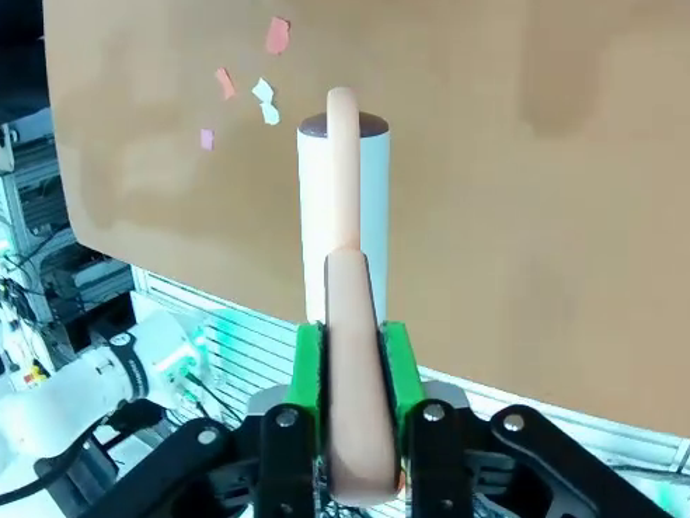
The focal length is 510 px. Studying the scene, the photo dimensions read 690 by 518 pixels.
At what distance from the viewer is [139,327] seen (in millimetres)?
897

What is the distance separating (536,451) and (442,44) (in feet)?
1.172

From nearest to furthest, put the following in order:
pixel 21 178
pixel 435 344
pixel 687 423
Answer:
pixel 687 423
pixel 435 344
pixel 21 178

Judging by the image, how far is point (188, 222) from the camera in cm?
66.6

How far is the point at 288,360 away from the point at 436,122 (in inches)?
19.44

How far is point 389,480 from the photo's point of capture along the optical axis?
0.125 metres

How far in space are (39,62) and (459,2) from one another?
1.287 m

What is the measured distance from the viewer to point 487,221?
1.378ft

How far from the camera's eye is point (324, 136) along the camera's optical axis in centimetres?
20.1

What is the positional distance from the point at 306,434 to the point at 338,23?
408 millimetres

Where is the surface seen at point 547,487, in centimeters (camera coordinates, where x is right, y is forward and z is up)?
(4.6, 10.3, -5.3)

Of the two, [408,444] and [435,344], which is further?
[435,344]

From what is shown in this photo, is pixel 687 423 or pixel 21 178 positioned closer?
pixel 687 423

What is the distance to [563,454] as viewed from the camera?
0.348ft

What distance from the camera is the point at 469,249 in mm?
440

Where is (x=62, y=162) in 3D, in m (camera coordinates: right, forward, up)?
(-0.538, 0.852, 0.178)

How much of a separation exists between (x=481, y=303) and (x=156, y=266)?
1.703 feet

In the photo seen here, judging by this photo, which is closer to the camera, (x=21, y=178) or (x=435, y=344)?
(x=435, y=344)

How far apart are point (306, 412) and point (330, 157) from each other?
0.349 feet

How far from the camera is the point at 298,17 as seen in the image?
45.6 centimetres

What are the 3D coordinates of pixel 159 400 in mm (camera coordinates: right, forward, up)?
(-352, 898, -270)

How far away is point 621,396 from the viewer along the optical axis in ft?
1.301

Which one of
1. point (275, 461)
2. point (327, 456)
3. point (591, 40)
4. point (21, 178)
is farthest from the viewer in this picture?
point (21, 178)
